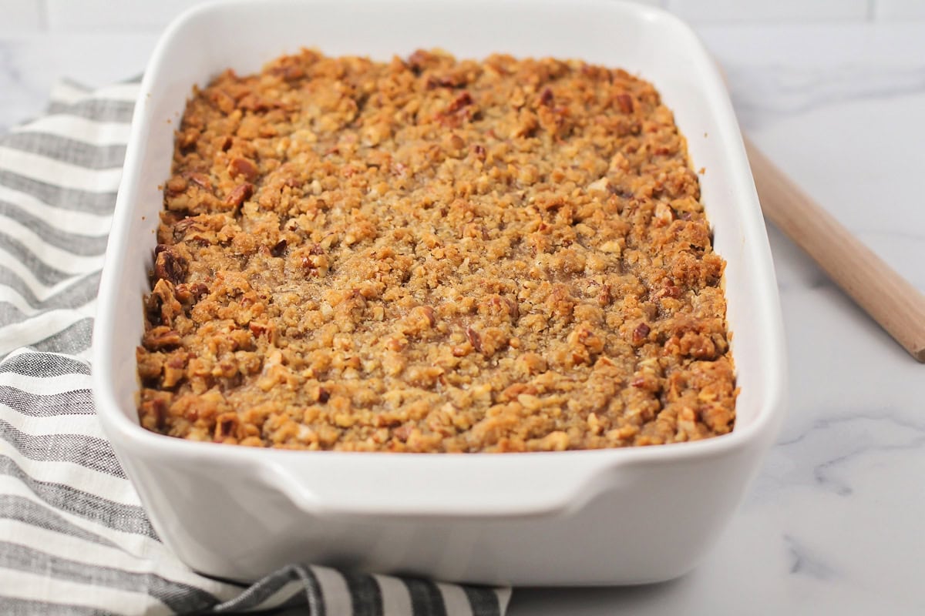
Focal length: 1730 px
**length the baking dish handle @ (441, 482) please
[centimeters] Leave out the unit.**
11

**what is distance between the baking dish handle @ (441, 482) and the golden brown crust @ (434, 263)
[centimeters] Leave out the unit.**
15

**Range to the baking dish handle @ (441, 482)? [centimeters] Leave out the unit.**
54

